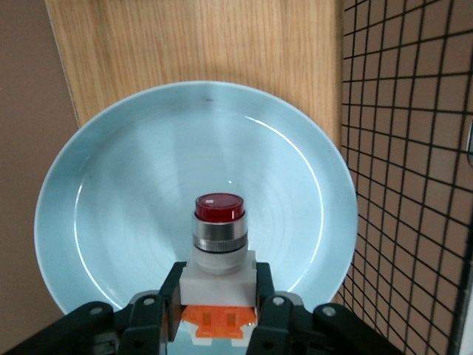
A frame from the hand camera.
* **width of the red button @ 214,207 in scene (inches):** 0.9
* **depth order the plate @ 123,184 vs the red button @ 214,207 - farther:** plate
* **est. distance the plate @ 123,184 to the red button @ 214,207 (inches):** 2.6
